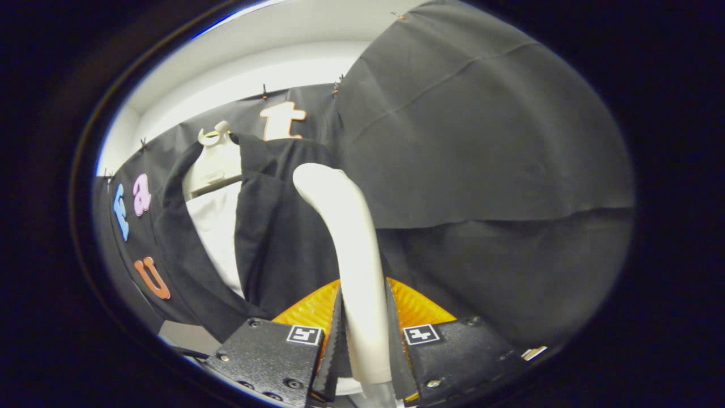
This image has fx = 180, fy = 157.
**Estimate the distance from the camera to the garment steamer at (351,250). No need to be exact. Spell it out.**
Twelve centimetres.

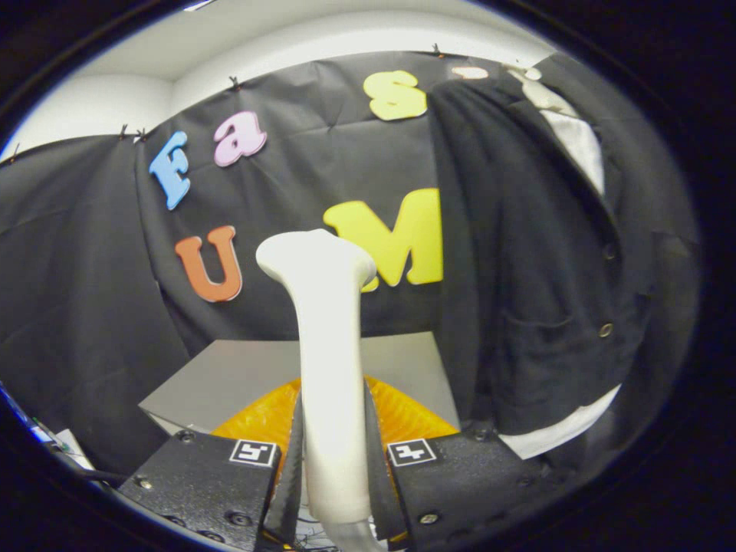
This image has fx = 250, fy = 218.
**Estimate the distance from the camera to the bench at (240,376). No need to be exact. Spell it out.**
Thirty-eight centimetres.

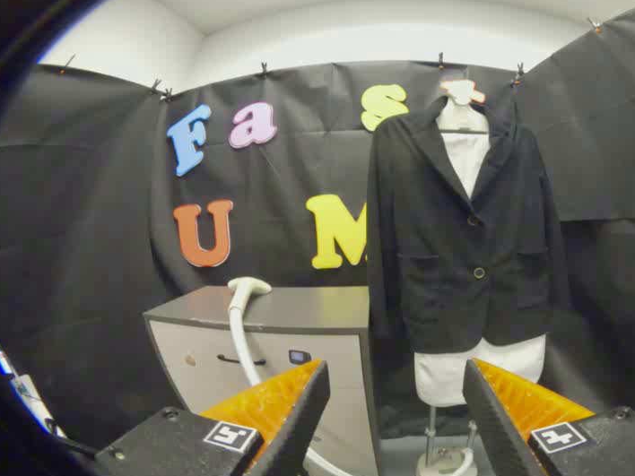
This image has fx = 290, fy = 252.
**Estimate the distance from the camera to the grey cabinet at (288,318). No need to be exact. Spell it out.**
Fifty-five centimetres.

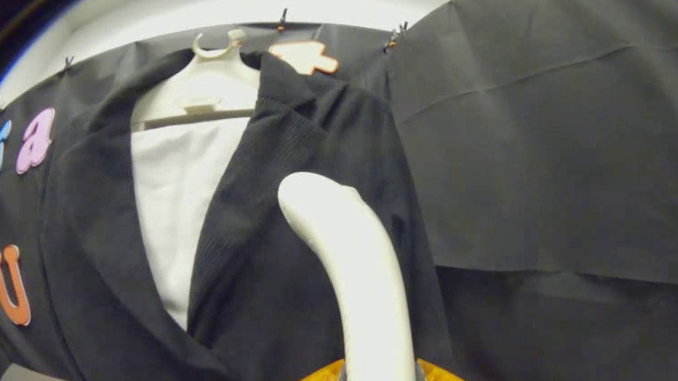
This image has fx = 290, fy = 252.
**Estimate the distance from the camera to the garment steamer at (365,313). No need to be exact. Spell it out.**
Eleven centimetres.

